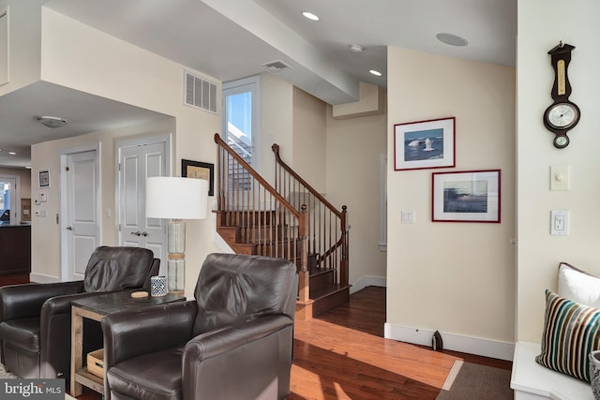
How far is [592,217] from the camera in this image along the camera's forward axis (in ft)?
6.49

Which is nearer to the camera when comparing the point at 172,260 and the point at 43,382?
the point at 43,382

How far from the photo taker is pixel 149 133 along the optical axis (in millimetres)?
4438

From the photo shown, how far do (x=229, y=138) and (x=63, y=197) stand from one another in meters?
2.61

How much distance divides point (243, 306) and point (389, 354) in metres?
1.59

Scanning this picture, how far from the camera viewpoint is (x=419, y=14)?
2771 mm

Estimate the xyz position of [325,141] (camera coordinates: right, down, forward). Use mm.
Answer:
(436, -984, 6285)

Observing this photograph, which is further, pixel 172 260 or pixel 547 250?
pixel 172 260

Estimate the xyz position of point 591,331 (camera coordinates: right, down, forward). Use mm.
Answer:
(1273, 574, 1624)

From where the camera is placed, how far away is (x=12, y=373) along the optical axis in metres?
2.72

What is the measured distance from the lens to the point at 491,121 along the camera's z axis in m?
3.21

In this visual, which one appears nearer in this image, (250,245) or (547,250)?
(547,250)

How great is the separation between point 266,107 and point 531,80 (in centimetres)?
407

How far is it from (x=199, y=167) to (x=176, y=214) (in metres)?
1.84

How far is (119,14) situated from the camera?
3076 millimetres

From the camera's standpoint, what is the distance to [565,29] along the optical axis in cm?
204

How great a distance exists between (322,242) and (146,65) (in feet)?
11.9

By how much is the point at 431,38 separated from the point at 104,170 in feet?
13.9

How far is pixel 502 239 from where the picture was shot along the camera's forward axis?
3146mm

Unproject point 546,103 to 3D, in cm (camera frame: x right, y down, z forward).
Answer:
(137, -54, 207)

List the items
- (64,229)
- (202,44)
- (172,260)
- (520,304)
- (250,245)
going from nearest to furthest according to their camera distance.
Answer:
(520,304) → (172,260) → (202,44) → (250,245) → (64,229)

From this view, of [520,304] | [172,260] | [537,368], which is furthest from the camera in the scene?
[172,260]

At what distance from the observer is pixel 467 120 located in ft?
10.9
